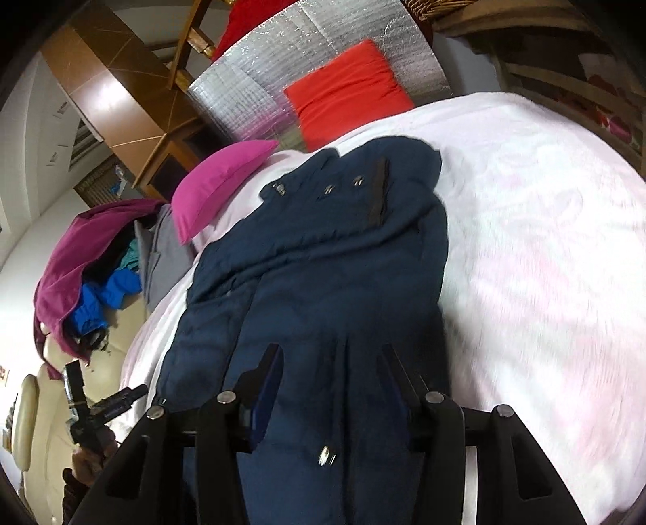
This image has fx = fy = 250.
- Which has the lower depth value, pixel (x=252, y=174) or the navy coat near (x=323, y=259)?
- the navy coat near (x=323, y=259)
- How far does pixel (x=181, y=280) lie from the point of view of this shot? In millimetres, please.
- approximately 714 mm
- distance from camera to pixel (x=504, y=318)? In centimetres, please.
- approximately 14.0 cm
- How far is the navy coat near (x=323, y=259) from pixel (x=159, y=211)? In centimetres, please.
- approximately 105.1 cm
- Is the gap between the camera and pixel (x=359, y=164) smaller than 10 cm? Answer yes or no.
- no
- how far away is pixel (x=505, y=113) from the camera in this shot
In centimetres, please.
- approximately 28.3 cm
